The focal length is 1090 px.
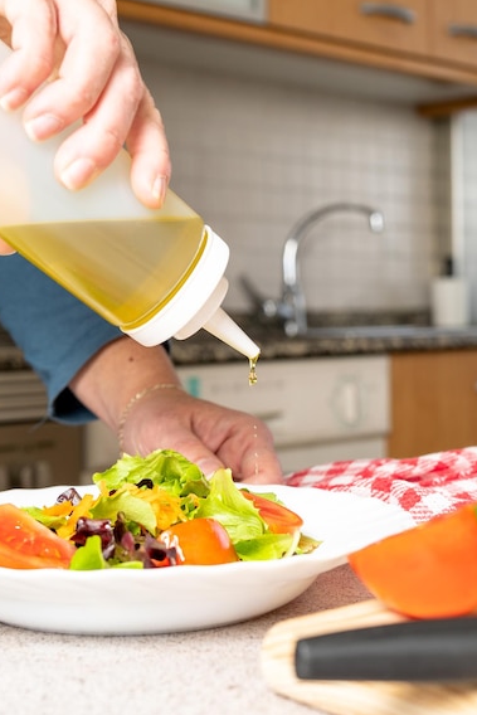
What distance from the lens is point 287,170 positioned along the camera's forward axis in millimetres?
3225

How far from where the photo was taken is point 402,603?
515 millimetres

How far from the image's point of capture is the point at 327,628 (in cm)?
53

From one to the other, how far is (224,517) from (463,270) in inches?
123

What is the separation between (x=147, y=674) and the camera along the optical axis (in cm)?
53

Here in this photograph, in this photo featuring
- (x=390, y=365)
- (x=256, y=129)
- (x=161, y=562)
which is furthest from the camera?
(x=256, y=129)

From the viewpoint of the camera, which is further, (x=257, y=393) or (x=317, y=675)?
(x=257, y=393)

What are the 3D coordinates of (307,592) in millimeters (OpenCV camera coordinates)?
(44, 150, 694)

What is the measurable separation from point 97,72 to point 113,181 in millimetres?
65

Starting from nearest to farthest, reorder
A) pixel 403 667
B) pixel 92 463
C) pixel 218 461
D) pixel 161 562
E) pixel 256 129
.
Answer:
1. pixel 403 667
2. pixel 161 562
3. pixel 218 461
4. pixel 92 463
5. pixel 256 129

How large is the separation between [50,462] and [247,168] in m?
1.40

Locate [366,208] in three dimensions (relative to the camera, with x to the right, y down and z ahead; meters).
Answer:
(0.37, -0.43, 3.13)

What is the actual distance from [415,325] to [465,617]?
10.3 ft

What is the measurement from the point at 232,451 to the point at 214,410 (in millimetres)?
55

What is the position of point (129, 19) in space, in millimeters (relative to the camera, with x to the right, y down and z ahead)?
(-236, -727, 2359)

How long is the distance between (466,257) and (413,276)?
8.9 inches

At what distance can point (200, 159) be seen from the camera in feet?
9.82

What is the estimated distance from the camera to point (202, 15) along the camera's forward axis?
2.46 metres

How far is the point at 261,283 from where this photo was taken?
3.11 m

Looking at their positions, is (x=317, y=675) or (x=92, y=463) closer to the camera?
(x=317, y=675)

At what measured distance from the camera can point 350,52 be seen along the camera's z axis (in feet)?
9.11

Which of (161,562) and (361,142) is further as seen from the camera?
(361,142)

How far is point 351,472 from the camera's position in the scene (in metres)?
1.03
